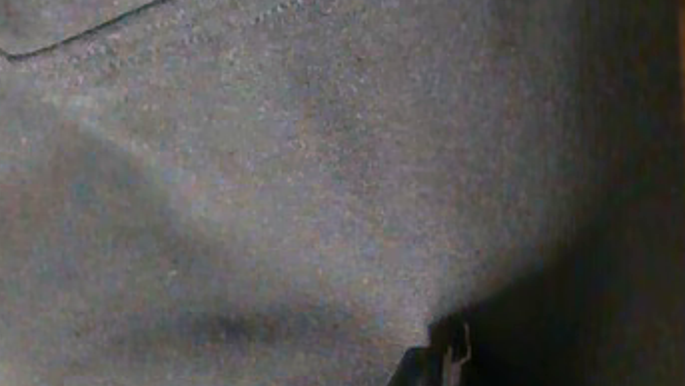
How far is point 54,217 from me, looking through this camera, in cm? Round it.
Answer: 16
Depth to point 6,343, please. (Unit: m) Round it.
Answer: 0.19
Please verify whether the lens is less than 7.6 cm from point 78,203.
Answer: No
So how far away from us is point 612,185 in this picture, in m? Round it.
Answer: 0.09
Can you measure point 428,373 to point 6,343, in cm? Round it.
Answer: 15
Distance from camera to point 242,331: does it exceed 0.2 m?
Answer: No
